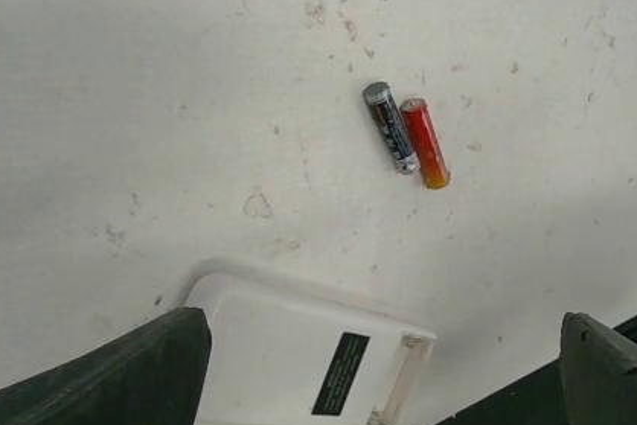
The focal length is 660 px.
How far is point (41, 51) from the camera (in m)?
0.180
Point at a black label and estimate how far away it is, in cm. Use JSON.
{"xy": [339, 380], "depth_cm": 27.8}
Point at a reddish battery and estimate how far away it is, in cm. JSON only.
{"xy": [415, 110], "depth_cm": 27.5}
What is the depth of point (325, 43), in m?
0.244
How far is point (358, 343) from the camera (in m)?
0.279
